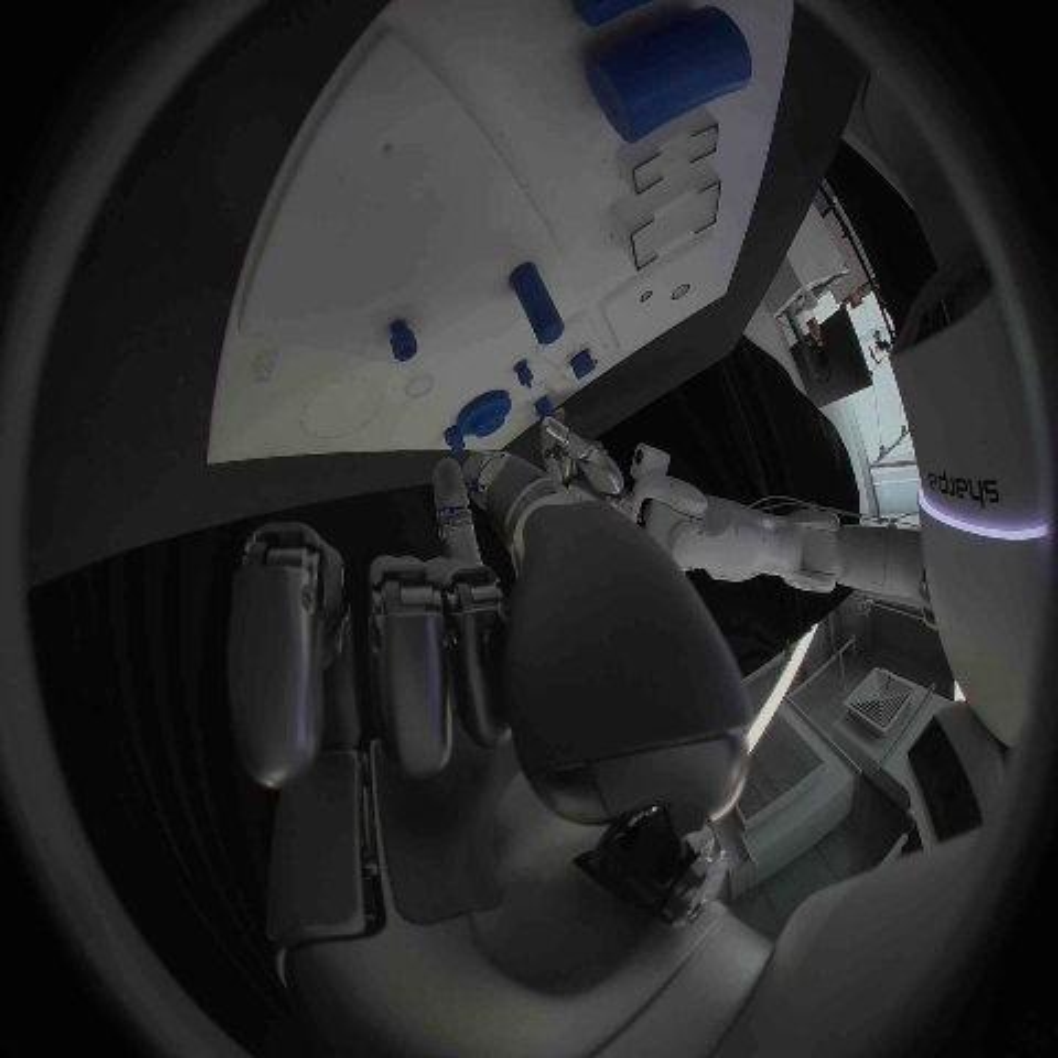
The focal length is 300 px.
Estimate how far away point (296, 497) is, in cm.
24.3
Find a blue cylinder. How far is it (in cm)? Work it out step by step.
Pixel: (545, 320)
Edges: (520, 268), (554, 340)
Span in the image = sqrt((554 - 520)**2 + (340 - 268)**2) = 80 px
True span ~ 4.0 cm
Depth = focal length * true span / span in the image = 300 * 4.0 / 80 = 15.0 cm
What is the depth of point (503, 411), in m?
0.30
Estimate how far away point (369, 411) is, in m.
0.20
